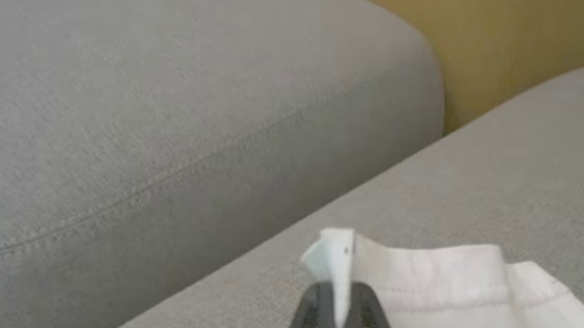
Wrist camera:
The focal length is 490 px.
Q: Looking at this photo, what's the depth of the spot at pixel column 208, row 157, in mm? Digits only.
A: 393
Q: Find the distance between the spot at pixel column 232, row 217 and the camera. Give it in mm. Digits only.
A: 399
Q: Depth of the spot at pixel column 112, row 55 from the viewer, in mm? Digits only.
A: 443
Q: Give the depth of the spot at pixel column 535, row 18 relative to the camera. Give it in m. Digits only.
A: 0.566
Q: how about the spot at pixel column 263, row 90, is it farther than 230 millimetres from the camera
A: Yep
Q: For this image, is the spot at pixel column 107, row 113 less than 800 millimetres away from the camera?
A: Yep
